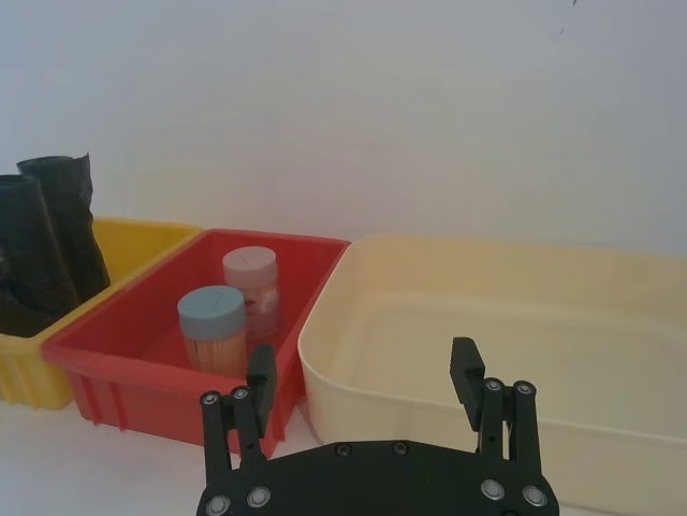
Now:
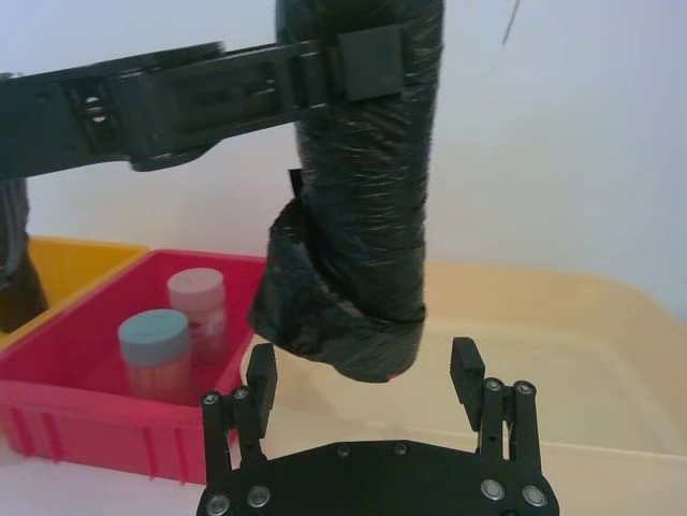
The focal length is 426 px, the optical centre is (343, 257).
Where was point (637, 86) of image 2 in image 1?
out of view
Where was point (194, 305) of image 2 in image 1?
[248, 283]
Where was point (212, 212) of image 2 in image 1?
[263, 191]
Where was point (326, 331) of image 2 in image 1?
moved
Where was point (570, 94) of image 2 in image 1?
[652, 54]
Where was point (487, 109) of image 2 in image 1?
[555, 75]
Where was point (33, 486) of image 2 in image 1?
[103, 450]
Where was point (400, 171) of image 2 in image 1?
moved
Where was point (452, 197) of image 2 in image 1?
[513, 172]
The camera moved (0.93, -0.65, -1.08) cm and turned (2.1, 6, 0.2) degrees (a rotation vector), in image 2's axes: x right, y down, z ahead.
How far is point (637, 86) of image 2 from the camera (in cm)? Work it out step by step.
In image 1: out of view, so can't triangulate
Depth by eye ≈ 44.9 cm
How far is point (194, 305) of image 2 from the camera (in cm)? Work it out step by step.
In image 1: (248, 283)
Lens distortion: small
Corrected for the turn = (248, 283) rotated by (-2.1, -6, -0.2) degrees = (200, 300)
Disparity in x = 200 − 194 = 6 px, too small to triangulate
Depth by eye ≈ 38.0 cm
